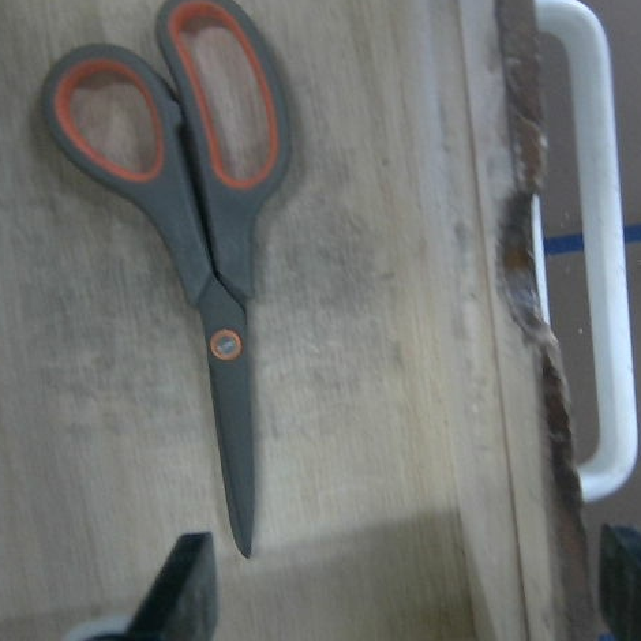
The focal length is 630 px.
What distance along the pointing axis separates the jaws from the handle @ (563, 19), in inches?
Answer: approximately 2.1 inches
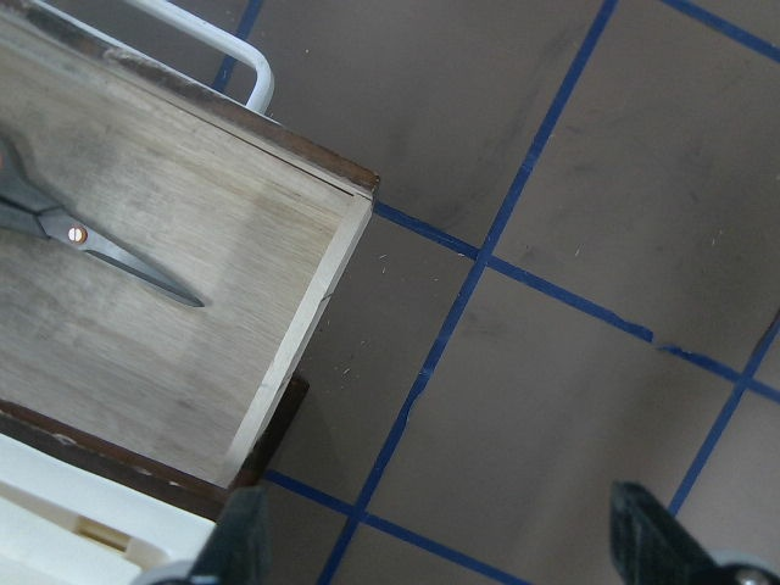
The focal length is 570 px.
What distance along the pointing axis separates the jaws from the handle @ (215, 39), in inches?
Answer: approximately 5.9 inches
